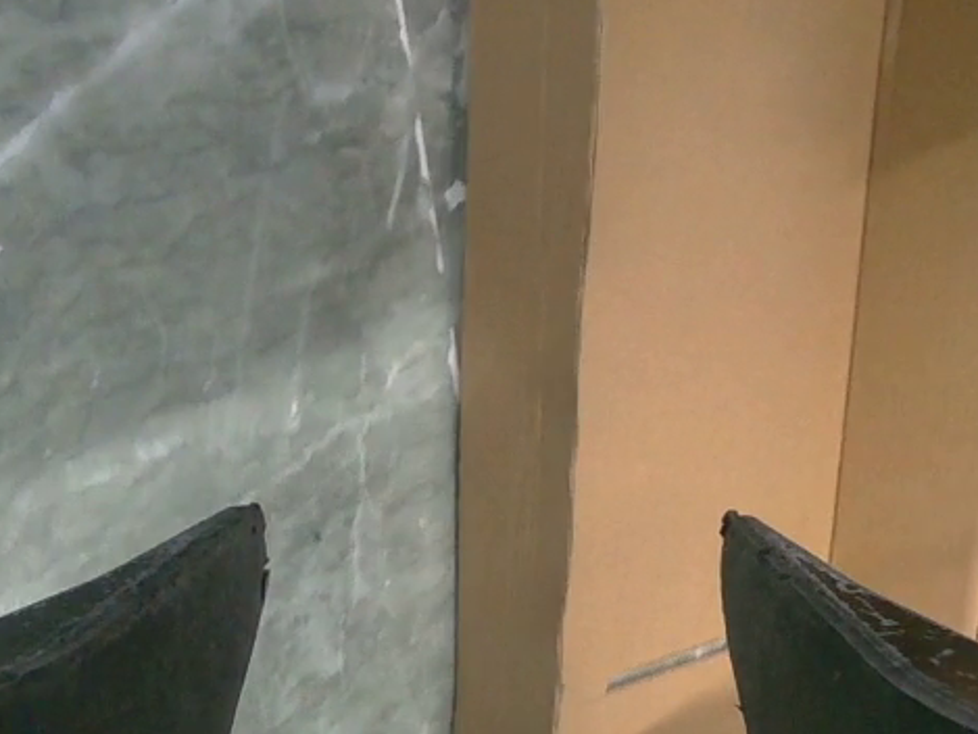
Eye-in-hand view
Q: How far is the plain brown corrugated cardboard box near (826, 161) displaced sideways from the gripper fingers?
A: That's 11.3 cm to the right.
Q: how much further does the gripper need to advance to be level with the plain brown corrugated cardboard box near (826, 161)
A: The plain brown corrugated cardboard box near (826, 161): 20.1 cm.
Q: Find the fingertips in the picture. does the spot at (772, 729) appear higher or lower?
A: The spot at (772, 729) is lower in the picture.
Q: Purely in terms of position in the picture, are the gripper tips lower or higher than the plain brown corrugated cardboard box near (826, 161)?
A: The gripper tips are lower in the picture.
